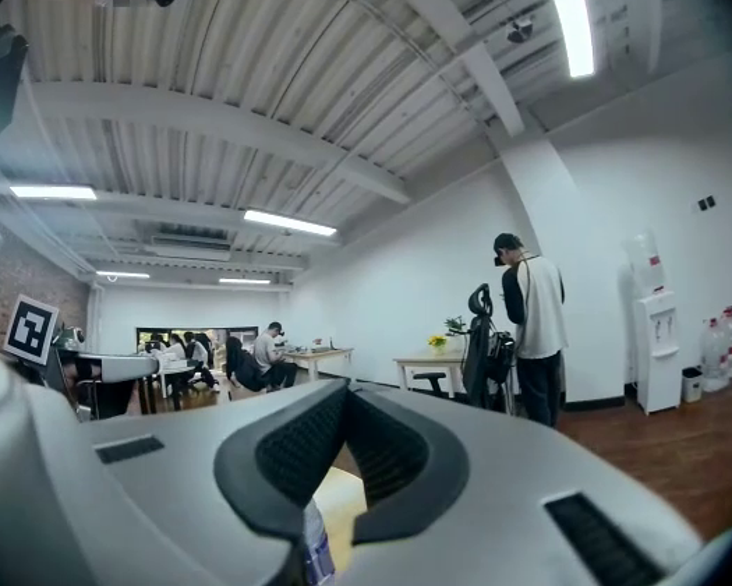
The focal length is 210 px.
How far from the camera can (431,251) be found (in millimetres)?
2656

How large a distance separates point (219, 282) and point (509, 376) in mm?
5683

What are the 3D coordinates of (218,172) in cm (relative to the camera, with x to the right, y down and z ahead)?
(-169.6, -139.0, 188.4)

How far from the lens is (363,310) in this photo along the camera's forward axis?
142.83 inches

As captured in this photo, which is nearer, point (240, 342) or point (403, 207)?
point (240, 342)

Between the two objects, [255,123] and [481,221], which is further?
[481,221]

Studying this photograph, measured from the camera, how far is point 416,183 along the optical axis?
263.9 centimetres

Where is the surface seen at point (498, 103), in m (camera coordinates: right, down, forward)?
(1.152, -1.541, 1.243)

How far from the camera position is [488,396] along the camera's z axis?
1066 millimetres

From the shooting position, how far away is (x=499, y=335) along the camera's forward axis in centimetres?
110.8

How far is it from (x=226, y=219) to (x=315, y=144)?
5.755 ft

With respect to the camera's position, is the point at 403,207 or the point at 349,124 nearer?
the point at 349,124

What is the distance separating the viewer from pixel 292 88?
1.210 metres

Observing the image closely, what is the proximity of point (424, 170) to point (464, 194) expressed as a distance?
25.89 inches

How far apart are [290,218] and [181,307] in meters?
4.213

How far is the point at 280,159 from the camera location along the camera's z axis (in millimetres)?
1971

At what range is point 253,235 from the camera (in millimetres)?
3528
